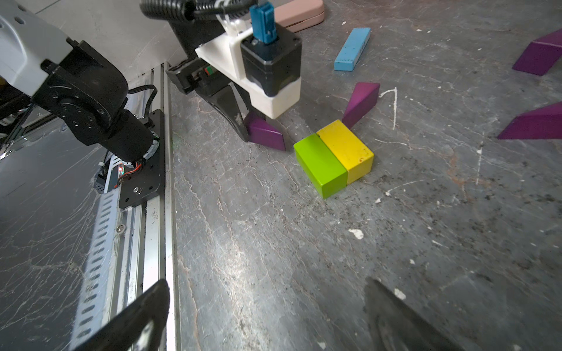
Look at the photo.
which way to nudge the arm for the yellow brick at (346, 148), left or right Answer: Right.
How long is a straight line from the fingertips to the green brick at (319, 164), in m? Answer: 0.132 m.
Along the approach vector, what's the offset from the TCP to the yellow brick at (346, 148), in m? Answer: 0.129 m.
